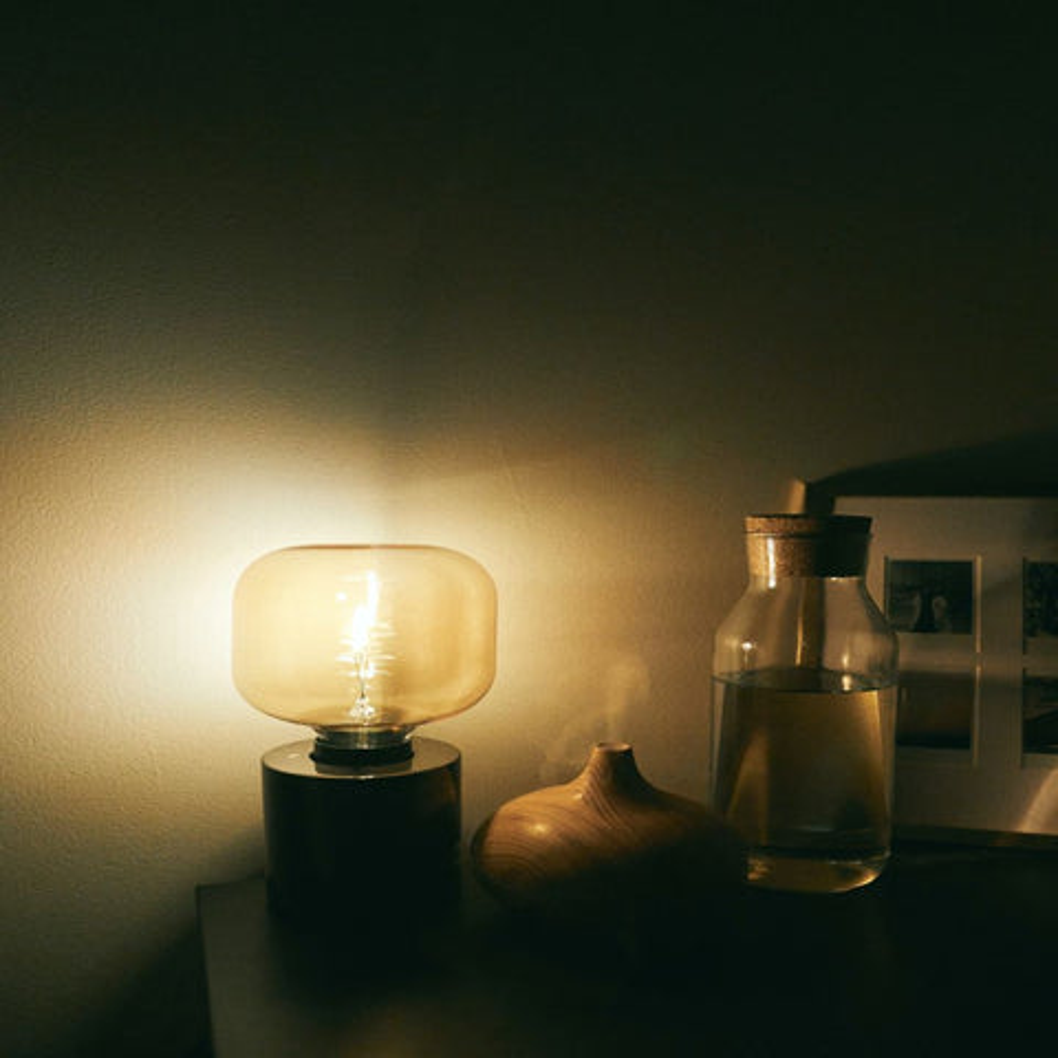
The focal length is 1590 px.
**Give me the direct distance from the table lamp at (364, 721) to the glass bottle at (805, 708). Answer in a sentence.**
Measured in 3D, the distance from the table lamp at (364, 721) to the glass bottle at (805, 708) is 31.4 centimeters.

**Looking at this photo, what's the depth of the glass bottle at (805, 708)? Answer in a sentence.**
In this image, the depth of the glass bottle at (805, 708) is roughly 113.6 centimeters.

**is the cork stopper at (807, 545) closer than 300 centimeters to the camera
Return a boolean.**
true

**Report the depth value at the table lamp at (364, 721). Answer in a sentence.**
In this image, the depth of the table lamp at (364, 721) is roughly 112.0 centimeters.

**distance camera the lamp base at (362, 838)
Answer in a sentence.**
The distance from the camera to the lamp base at (362, 838) is 106.4 centimeters.

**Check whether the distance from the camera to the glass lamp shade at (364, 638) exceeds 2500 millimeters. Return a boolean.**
false

